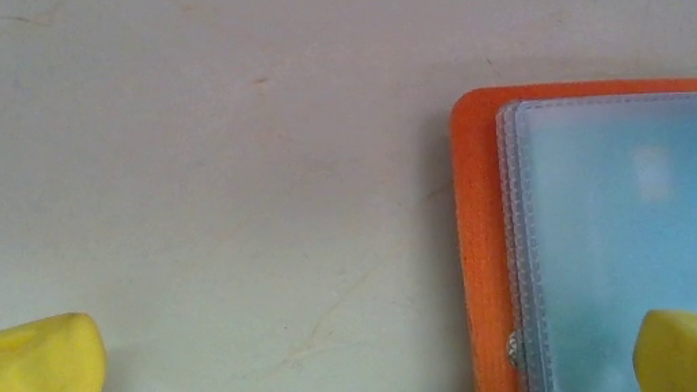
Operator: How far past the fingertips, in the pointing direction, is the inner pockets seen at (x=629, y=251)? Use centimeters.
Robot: 1.7 cm
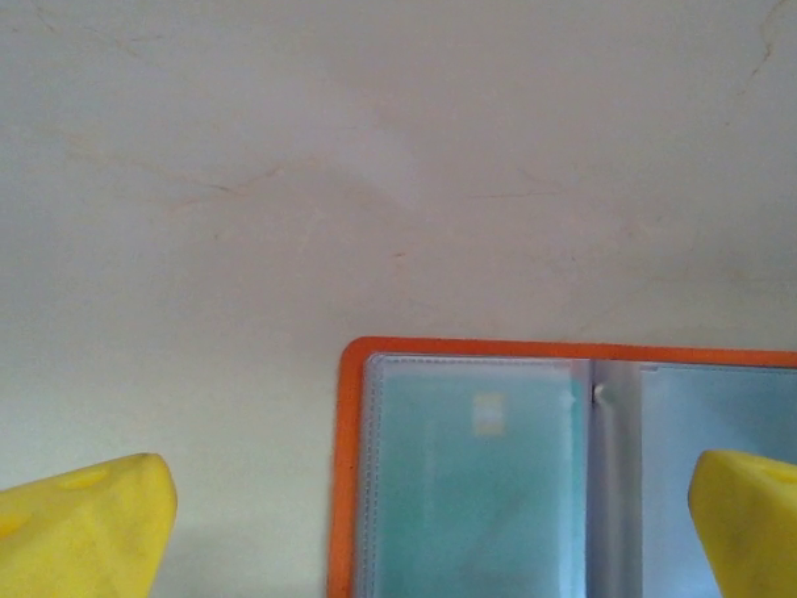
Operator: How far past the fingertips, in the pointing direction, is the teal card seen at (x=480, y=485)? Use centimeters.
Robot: 3.3 cm
